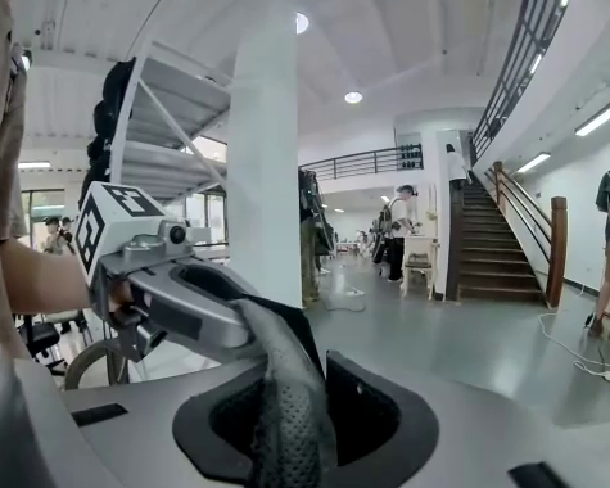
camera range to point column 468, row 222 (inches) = 115
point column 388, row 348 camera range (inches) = 46
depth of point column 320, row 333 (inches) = 58
